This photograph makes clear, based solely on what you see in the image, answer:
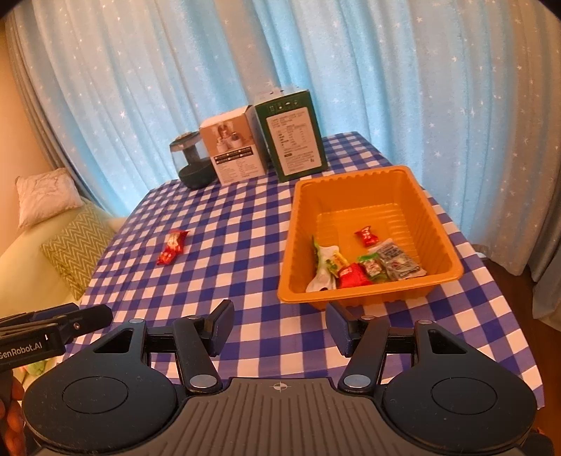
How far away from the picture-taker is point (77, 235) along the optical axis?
43.37 inches

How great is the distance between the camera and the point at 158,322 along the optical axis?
40.2 centimetres

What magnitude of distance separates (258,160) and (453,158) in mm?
688

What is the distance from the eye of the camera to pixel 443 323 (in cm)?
26.5

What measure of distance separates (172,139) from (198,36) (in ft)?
1.538

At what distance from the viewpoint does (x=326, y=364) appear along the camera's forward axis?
280 mm

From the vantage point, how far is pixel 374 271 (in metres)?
0.335

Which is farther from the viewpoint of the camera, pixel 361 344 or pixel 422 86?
pixel 422 86

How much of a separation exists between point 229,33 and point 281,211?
0.606m

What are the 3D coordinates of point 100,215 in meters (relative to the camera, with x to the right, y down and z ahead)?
(-1.041, -0.156, 1.271)

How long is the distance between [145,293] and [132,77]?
935mm

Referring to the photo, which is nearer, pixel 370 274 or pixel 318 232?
pixel 370 274

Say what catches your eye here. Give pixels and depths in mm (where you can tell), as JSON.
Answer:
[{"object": "red packet", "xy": [352, 275], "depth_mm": 332}, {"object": "white-and-green packet", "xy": [324, 268], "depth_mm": 362}, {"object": "clear printed packet", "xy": [398, 261]}, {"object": "orange tray", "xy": [354, 300]}]

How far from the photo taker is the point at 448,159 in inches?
30.30

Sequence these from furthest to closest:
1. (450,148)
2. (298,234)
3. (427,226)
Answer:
(450,148) → (298,234) → (427,226)

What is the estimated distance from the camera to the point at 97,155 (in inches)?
45.35

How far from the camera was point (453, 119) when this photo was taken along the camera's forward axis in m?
0.668

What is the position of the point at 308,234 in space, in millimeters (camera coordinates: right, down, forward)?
(47, -13, 422)
